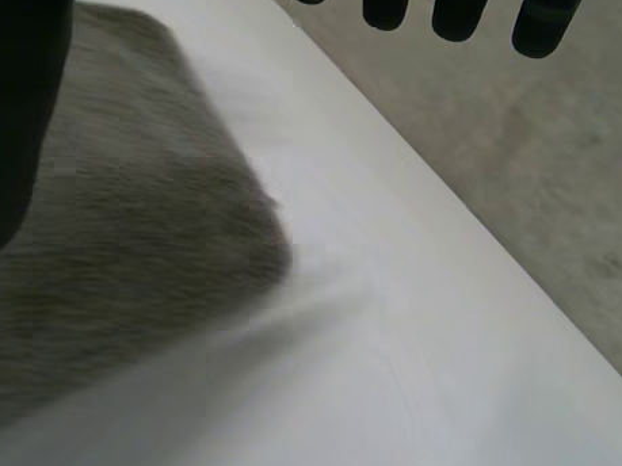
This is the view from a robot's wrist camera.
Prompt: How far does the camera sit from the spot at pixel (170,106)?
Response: about 37 cm

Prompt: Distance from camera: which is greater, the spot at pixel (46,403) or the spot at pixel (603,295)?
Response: the spot at pixel (603,295)

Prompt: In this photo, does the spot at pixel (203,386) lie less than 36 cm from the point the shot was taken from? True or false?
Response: true

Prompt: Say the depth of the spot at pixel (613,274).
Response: about 59 cm

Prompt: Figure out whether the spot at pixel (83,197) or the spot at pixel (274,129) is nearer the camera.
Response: the spot at pixel (83,197)

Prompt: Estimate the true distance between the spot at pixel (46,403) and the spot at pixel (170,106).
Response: about 24 cm

